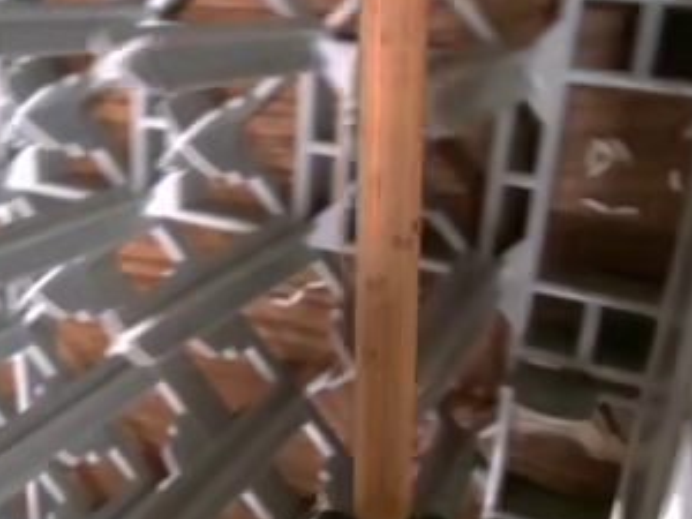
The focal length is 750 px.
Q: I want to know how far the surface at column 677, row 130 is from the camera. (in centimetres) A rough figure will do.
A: That's 18 cm.
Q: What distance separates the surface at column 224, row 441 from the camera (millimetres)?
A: 194 mm, roughly.
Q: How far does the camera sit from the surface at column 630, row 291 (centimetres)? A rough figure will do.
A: I'd estimate 18 cm.
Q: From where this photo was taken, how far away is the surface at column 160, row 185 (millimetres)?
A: It's about 222 mm away.
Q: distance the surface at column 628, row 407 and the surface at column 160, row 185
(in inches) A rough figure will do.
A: Roughly 6 in in a straight line.
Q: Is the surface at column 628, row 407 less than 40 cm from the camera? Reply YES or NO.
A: YES.
